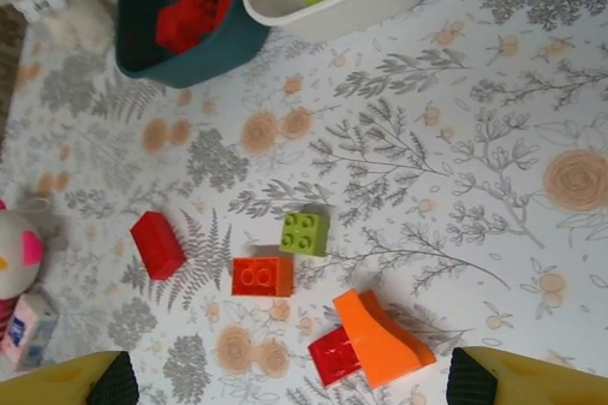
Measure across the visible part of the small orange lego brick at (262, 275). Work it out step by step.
Actual size ≈ 3.1 cm
Endpoints: (262, 257), (262, 296)
Size in pixels = 296 - 257 = 39 px
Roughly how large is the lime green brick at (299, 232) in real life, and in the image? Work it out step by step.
Actual size ≈ 3.6 cm
Endpoints: (282, 230), (327, 237)
Size in pixels = √((327 - 282)² + (237 - 230)²) = 46 px
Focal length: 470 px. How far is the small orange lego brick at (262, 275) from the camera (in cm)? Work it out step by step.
Distance from the camera = focal length · actual size / size in pixels = 470 · 3.1 / 39 = 37.4 cm
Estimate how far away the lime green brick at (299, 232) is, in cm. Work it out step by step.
Distance from the camera = focal length · actual size / size in pixels = 470 · 3.6 / 46 = 36.8 cm
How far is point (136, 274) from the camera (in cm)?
49.3
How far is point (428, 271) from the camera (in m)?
0.327
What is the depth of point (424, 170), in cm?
34.2
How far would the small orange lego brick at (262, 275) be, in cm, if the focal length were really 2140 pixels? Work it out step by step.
Distance from the camera = focal length · actual size / size in pixels = 2140 · 3.1 / 39 = 170.1 cm
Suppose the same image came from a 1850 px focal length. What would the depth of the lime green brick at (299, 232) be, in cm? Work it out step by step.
Distance from the camera = focal length · actual size / size in pixels = 1850 · 3.6 / 46 = 144.8 cm
